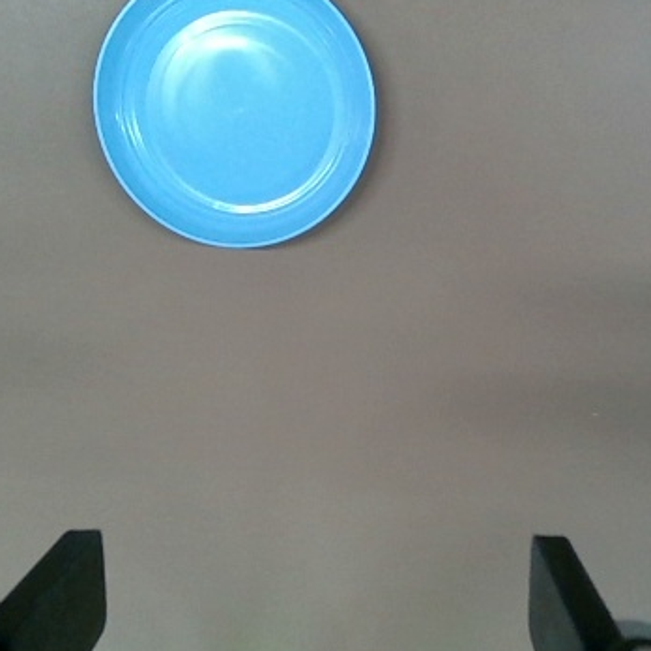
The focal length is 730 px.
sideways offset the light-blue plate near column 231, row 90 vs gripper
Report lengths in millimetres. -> 87 millimetres left
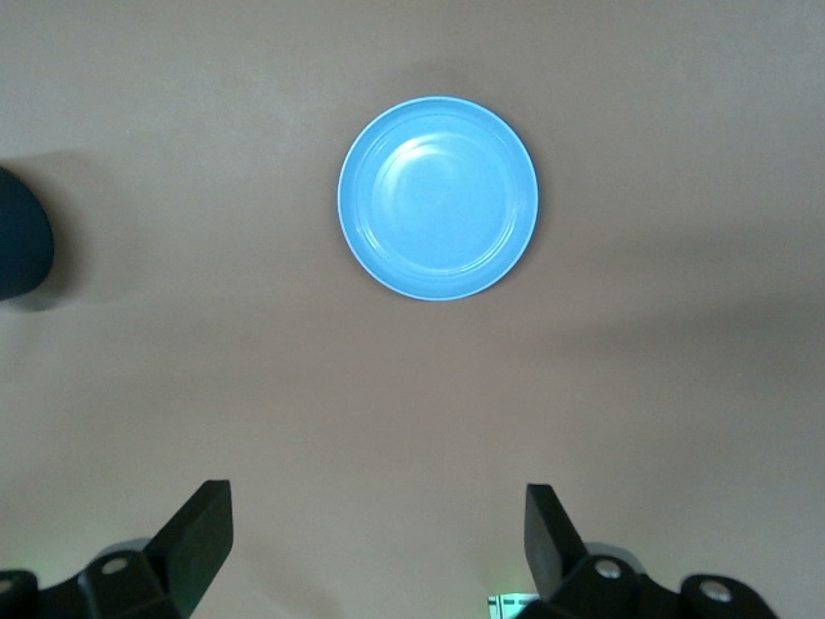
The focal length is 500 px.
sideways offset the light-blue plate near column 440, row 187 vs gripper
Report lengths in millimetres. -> 39 millimetres right
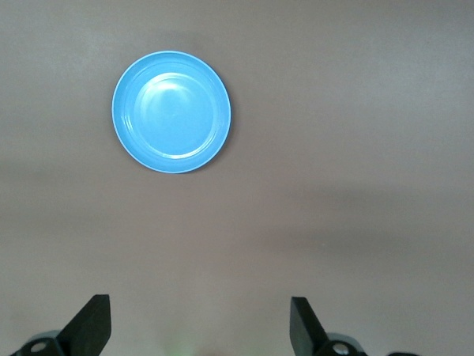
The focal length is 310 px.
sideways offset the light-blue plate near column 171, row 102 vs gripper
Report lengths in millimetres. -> 74 millimetres left
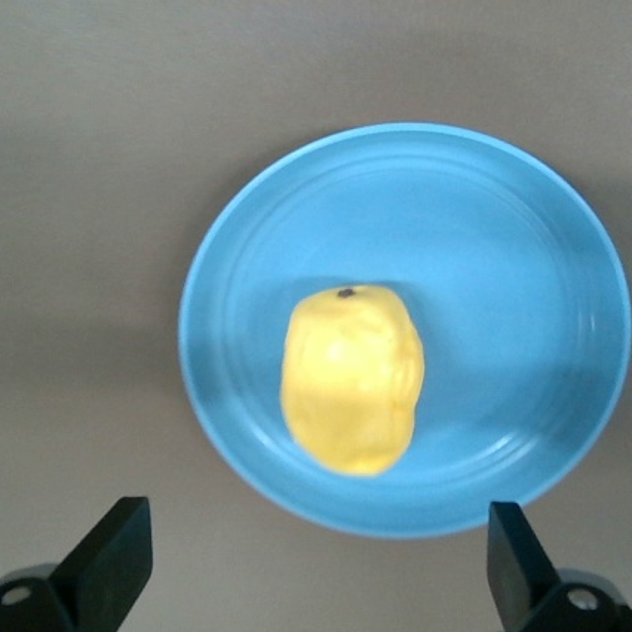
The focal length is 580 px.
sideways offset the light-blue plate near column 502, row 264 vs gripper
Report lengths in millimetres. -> 74 millimetres right
